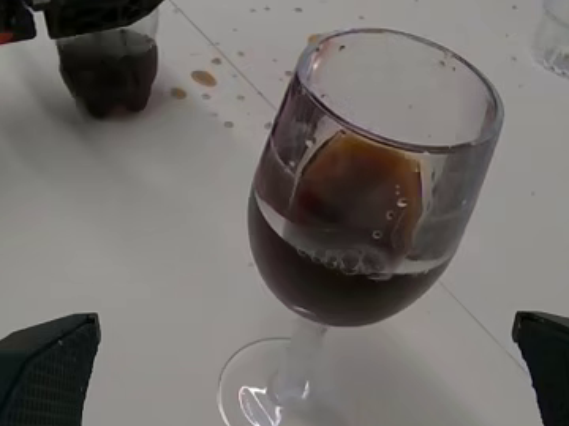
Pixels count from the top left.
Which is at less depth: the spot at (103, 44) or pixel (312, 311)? pixel (312, 311)
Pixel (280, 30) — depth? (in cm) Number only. 54.3
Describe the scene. A clear stemmed glass partly filled with dark brown liquid is on a white surface, between two black gripper fingers at the edges of the view. Brown drops are spattered on the surface behind it. Another clear container with dark liquid is at the upper left beside something black and red, and part of a clear object shows at the upper right.
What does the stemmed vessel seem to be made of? It seems to be made of clear glass or a clear, glass-like plastic.
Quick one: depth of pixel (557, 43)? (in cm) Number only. 56.1
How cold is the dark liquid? I can't tell its temperature from a photo.
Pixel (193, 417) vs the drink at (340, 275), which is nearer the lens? drink at (340, 275)
